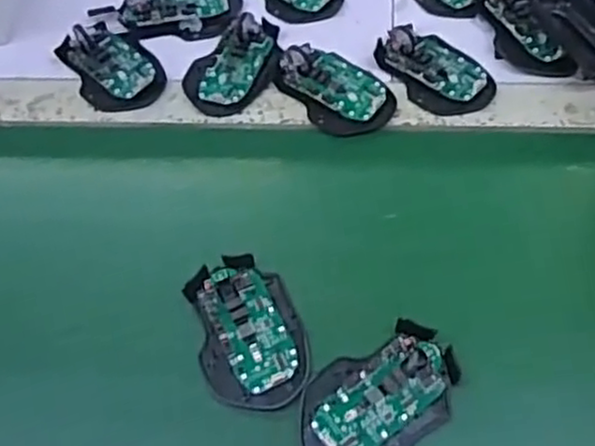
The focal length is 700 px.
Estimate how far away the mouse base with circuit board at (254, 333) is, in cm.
50.2
